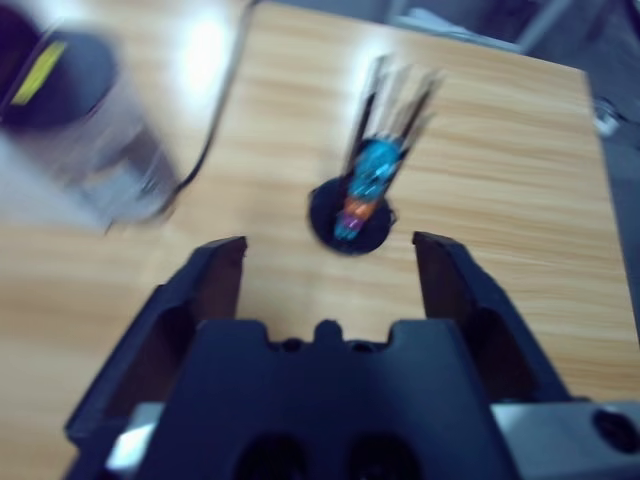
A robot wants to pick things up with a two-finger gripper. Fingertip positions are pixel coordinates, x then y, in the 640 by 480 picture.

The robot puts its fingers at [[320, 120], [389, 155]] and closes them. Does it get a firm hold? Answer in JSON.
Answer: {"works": false, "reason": "finger_hits_object"}

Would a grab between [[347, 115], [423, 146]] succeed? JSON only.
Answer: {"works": true}

